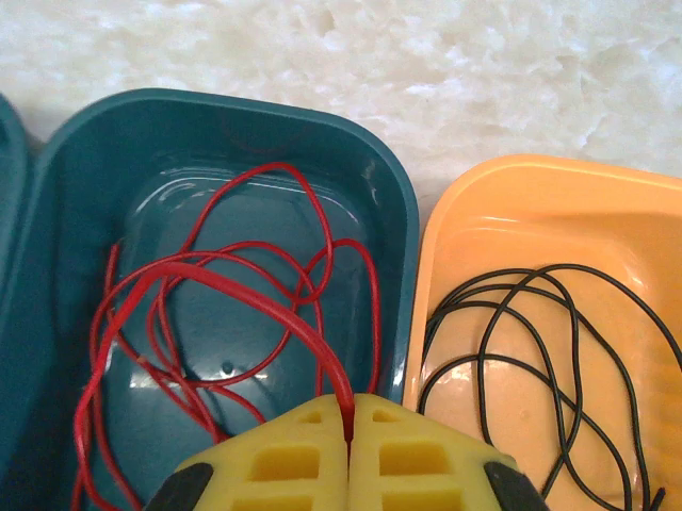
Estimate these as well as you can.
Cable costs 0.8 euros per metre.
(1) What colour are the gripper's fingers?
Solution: The gripper's fingers are yellow.
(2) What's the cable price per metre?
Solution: 0.8 euros
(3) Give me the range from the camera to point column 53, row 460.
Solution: Approximately 20 centimetres
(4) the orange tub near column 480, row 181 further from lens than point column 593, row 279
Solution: Nope
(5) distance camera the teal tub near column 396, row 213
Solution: Approximately 19 centimetres
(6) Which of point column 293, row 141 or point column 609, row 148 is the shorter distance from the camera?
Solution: Point column 293, row 141
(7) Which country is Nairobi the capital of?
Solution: Nairobi is the capital of Kenya.
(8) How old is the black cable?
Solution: I can't tell the black cable's age from the photo.
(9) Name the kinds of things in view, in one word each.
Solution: Cables, tubs, gripper
